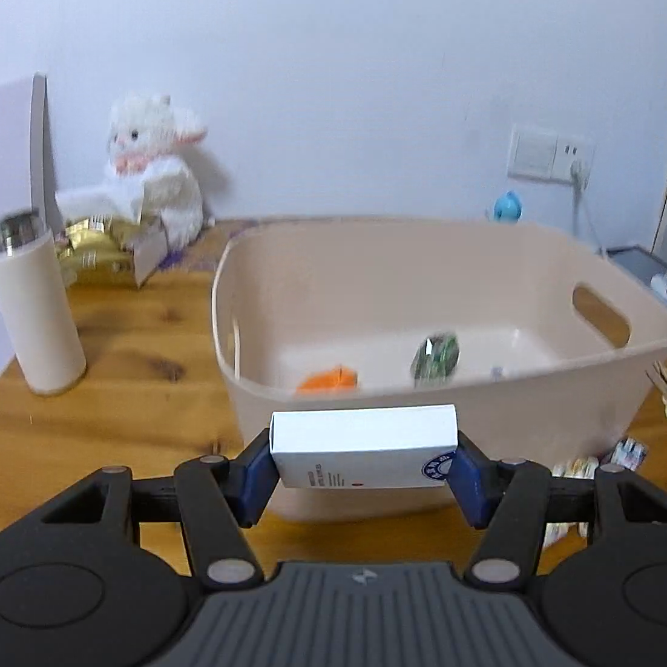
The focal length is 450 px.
Prompt: To spot the beige thermos near the end of an edge-to-edge sweep of the photo, should the sweep begin at the left or right edge?
Response: right

Prompt: With one ping from a sonar on the camera, would it pick up the echo off the beige thermos before the one off the white plush rabbit?
Response: yes

Prompt: If you read the photo like a line of English text, does the white plush rabbit come after or before the middle?
Response: before

Prompt: If a sonar at the camera pinged, whose echo would come back last, the white plush rabbit or the beige thermos?
Response: the white plush rabbit

